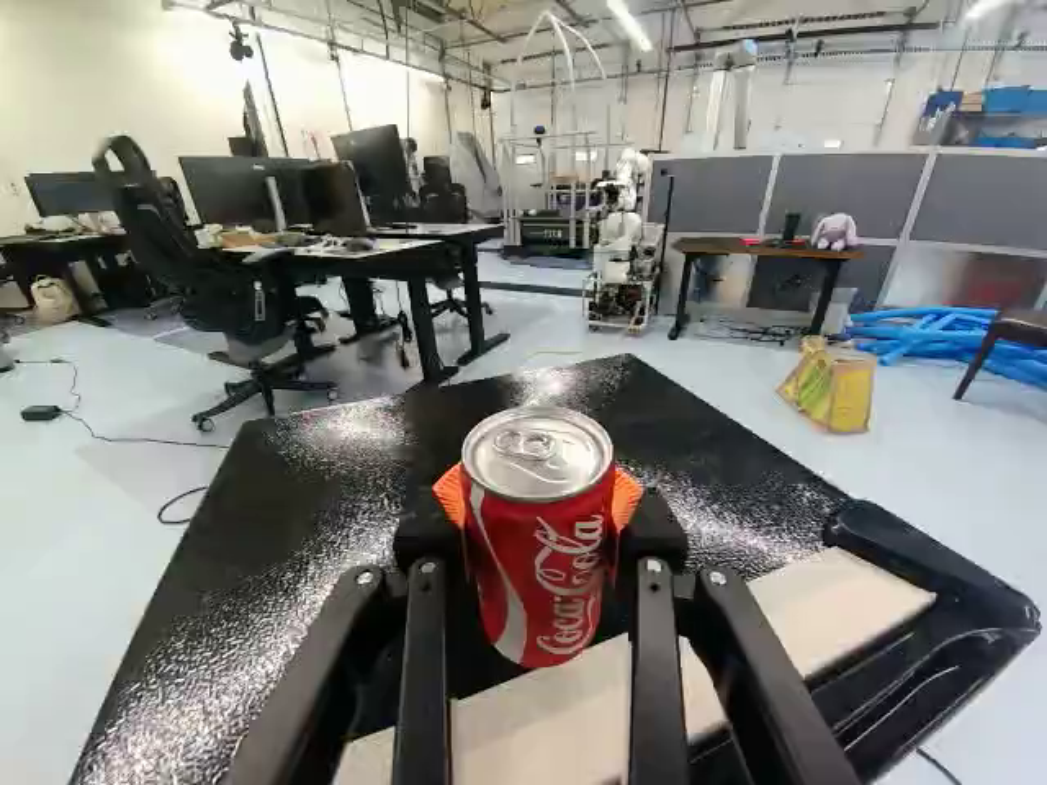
The real-world width of the red drink can at (x=550, y=573) is close to 4.8 cm.
